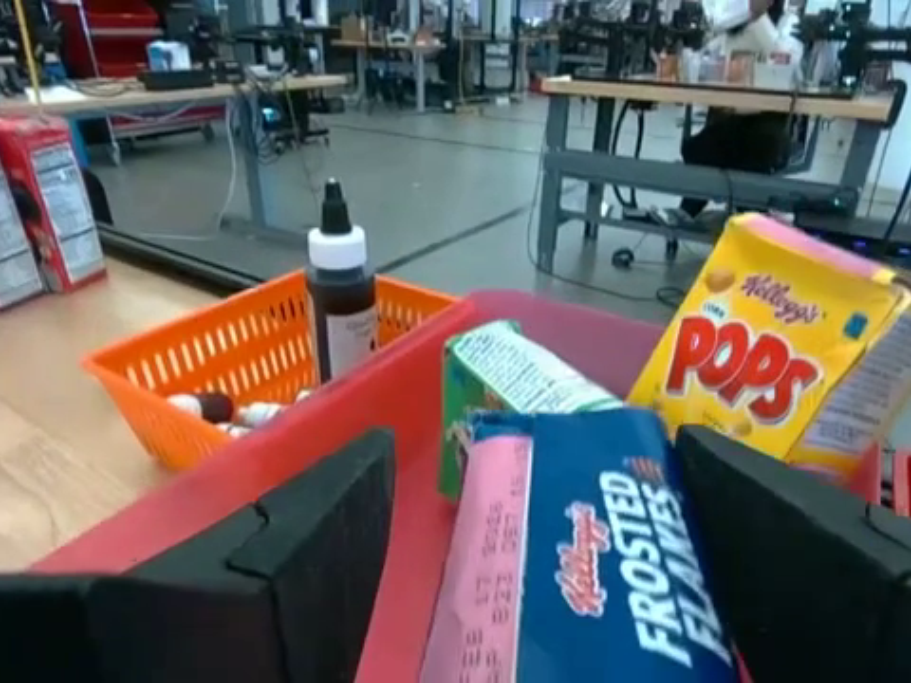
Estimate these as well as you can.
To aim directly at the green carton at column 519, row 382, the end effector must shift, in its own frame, down.
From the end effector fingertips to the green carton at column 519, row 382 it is 10 cm.
